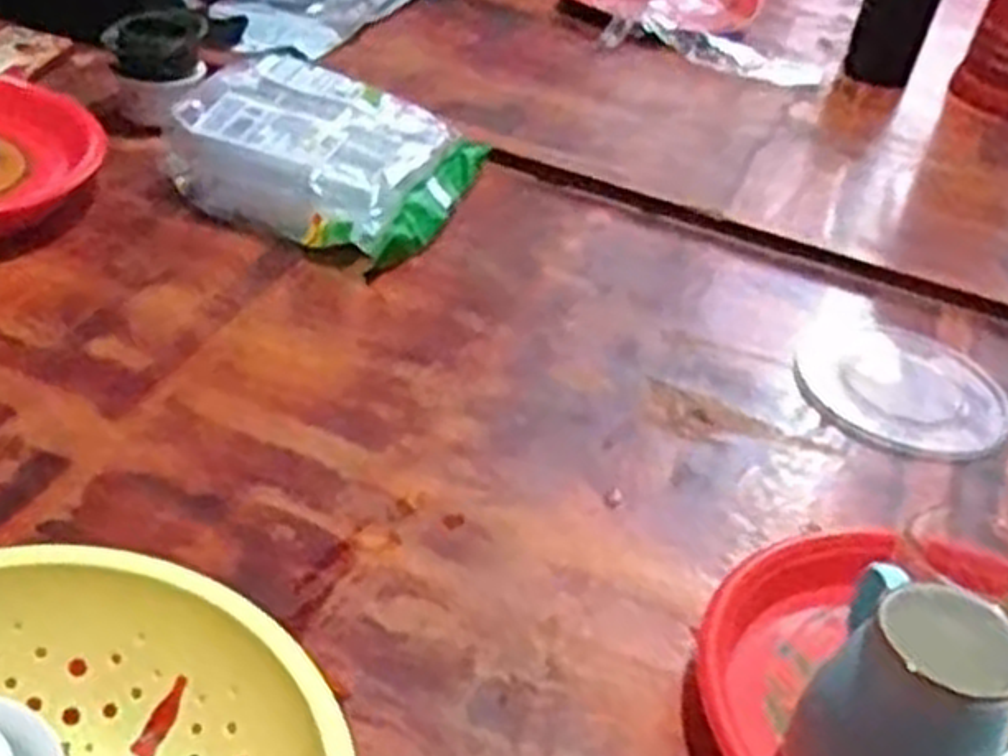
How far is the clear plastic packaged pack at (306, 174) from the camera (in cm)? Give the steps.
Endpoints: (171, 107), (452, 214)
Real size ≈ 24.6 cm
Size in pixels = sqrt((452 - 171)^2 + (214 - 107)^2) = 301 px
Focal length ≈ 1180 px
Depth = focal length * real size / size in pixels = 1180 * 24.6 / 301 = 96.4 cm
